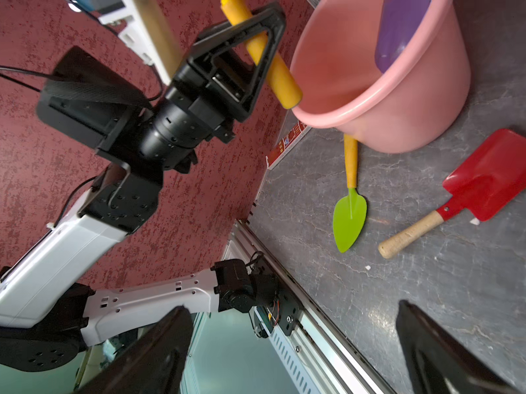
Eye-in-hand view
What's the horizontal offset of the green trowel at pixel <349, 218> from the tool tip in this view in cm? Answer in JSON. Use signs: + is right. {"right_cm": 10.7}
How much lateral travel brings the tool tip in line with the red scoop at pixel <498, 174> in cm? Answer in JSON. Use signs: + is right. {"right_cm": 24.6}
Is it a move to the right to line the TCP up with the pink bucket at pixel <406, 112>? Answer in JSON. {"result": true}
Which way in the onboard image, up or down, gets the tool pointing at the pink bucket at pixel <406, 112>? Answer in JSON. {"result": "up"}
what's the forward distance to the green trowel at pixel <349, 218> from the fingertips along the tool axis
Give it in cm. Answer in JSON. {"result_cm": 28.8}
